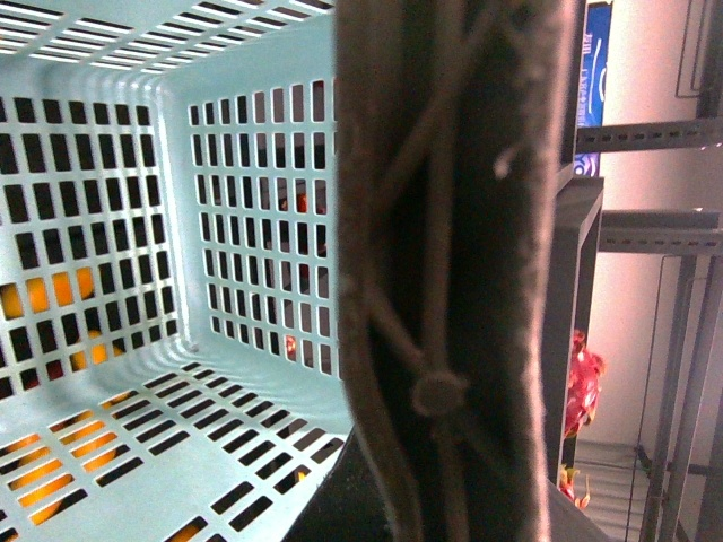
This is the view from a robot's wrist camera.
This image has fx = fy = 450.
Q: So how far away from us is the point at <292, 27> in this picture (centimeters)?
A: Roughly 23.2 centimeters from the viewpoint.
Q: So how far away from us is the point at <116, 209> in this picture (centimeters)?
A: Roughly 30.2 centimeters from the viewpoint.
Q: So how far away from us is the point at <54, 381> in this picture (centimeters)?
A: Roughly 27.4 centimeters from the viewpoint.
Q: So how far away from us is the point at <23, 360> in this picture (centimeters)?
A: Roughly 26.1 centimeters from the viewpoint.
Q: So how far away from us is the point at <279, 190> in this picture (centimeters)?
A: Roughly 31.0 centimeters from the viewpoint.
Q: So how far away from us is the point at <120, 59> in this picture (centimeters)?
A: Roughly 26.0 centimeters from the viewpoint.
